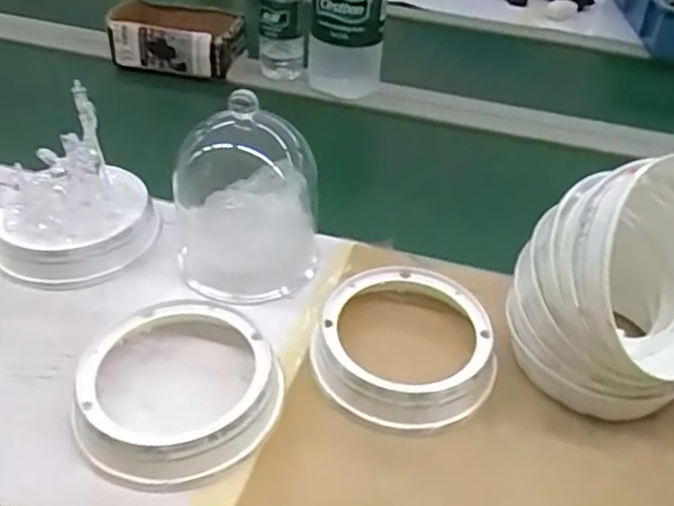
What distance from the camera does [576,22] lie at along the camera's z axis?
1176 millimetres

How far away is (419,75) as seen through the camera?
109.4cm

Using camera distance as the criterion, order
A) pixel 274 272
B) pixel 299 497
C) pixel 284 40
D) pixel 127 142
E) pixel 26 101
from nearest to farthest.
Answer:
pixel 299 497 → pixel 274 272 → pixel 284 40 → pixel 127 142 → pixel 26 101

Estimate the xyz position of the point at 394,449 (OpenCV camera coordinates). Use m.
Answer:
(0.042, 0.142, 0.491)

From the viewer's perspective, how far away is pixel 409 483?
1.550ft

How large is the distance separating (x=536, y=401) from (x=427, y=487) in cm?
12.2

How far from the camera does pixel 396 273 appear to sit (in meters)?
0.580

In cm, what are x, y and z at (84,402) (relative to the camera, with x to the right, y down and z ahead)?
(-17.5, 10.3, 47.8)

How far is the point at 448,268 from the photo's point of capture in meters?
0.637

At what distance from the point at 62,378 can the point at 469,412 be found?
32.1cm

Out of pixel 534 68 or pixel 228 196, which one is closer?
pixel 228 196

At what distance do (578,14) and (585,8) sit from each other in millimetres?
31

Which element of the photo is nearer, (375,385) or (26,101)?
(375,385)

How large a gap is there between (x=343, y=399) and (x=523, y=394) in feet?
0.486

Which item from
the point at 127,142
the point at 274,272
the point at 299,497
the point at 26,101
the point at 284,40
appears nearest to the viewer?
the point at 299,497

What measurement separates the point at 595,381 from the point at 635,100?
0.827 m

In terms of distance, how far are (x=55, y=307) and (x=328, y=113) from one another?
1.458ft

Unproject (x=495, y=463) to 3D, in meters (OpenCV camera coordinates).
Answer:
(0.116, 0.153, 0.489)

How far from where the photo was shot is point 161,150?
1028 mm

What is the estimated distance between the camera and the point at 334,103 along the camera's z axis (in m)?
0.884

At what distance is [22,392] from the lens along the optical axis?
538 mm

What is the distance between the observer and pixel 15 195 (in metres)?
0.639

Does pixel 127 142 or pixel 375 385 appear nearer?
pixel 375 385
